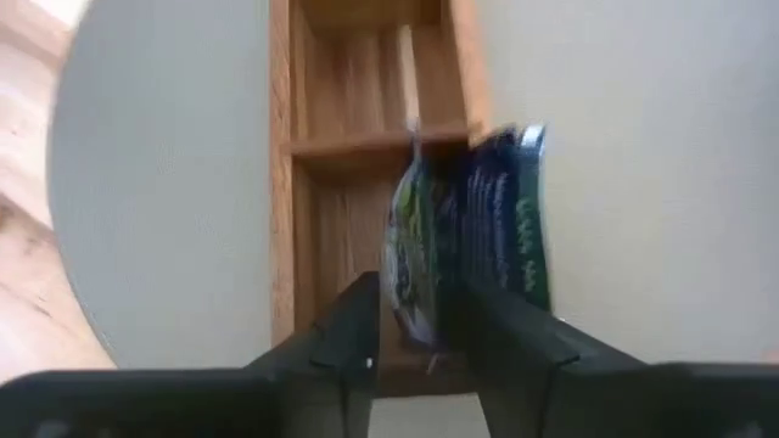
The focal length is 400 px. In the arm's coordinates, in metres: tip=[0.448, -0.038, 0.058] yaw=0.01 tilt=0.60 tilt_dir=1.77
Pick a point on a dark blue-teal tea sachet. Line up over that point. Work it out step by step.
Dark blue-teal tea sachet: pixel (494, 213)
Where the gripper would land: (424, 289)
Offset right in the picture ≈ 0.020 m
Offset up in the picture ≈ 0.019 m
Picture right, in the arm's axes = (cos(yaw), sin(yaw)) = (cos(0.01), sin(0.01)) = (1.000, 0.010)
Picture up, in the arm's axes = (-sin(yaw), cos(yaw)) = (-0.010, 1.000)
Move = offset right · picture right + offset up · picture up = 0.020 · (1.000, 0.010) + 0.019 · (-0.010, 1.000) = (0.020, 0.019) m
New position = tip + move = (0.448, -0.038) + (0.020, 0.019) = (0.468, -0.019) m
Length of the move = √(0.020² + 0.019²) = 0.028 m
Lined up before moving (within 0.02 m)? 0.028 ≥ 0.02, so no
